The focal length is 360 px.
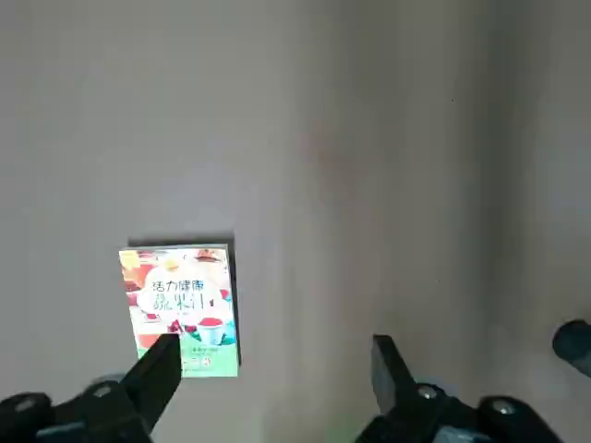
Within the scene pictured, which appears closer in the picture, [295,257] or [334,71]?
[334,71]

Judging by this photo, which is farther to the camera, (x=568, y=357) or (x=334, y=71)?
(x=568, y=357)

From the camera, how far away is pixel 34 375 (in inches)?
24.44

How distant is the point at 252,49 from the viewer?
53.6cm

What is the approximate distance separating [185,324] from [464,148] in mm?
549

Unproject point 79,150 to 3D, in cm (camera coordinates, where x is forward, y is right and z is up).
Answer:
(55.1, -33.6, 11.7)

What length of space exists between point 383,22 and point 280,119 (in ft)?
0.698

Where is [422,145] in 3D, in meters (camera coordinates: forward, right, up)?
(0.578, 0.203, 0.131)

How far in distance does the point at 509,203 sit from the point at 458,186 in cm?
9.5

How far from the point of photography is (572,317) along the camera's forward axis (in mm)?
656

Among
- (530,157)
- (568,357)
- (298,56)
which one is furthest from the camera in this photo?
(568,357)

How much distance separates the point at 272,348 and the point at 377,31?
0.548 metres

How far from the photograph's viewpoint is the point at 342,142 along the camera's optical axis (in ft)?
1.871

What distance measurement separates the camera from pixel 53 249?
0.579 m

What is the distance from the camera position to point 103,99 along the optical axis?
0.537 m

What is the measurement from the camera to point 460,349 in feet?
2.156

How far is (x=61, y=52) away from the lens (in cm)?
52.2
